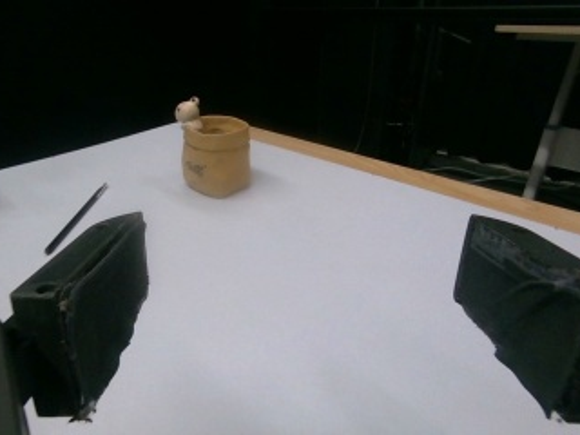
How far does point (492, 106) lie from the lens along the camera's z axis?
1996 millimetres

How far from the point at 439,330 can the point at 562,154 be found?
1.537 metres

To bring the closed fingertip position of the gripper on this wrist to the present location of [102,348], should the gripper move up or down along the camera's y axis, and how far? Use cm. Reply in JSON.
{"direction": "down", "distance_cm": 1.8}

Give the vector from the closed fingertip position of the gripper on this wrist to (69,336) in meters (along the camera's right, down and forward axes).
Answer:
(-0.036, 0.013, -0.052)

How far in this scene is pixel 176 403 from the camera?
0.225m

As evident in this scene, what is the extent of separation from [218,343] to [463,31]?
1.808 metres

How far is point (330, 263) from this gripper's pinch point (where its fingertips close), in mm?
237

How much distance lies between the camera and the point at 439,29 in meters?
1.480

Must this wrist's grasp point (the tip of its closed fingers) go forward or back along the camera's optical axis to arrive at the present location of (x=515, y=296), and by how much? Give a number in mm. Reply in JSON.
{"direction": "back", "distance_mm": 34}

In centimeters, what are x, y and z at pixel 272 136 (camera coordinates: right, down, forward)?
(-3.1, -14.1, 68.7)

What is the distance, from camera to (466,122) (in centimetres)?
209.6

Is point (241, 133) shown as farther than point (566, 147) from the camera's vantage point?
No

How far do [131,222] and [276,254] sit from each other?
271mm

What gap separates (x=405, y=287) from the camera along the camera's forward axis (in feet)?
1.039

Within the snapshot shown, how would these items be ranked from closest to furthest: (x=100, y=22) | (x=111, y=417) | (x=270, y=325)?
(x=111, y=417)
(x=270, y=325)
(x=100, y=22)

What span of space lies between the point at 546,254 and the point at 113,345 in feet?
0.277

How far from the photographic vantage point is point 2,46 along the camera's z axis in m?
0.727

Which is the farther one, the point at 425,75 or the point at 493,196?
the point at 425,75

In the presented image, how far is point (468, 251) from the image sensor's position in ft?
0.307

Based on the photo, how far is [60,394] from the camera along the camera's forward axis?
2.51 inches

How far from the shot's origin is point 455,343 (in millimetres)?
267

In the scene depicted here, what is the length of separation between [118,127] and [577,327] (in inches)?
42.51

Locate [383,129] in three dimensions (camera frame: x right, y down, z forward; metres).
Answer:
(0.389, -0.369, 1.685)

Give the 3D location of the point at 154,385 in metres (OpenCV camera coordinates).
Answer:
(-0.083, 0.103, 0.235)

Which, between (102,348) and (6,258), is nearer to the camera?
(102,348)

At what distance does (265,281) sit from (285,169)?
234 millimetres

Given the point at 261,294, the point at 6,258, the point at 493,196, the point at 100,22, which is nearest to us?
the point at 261,294
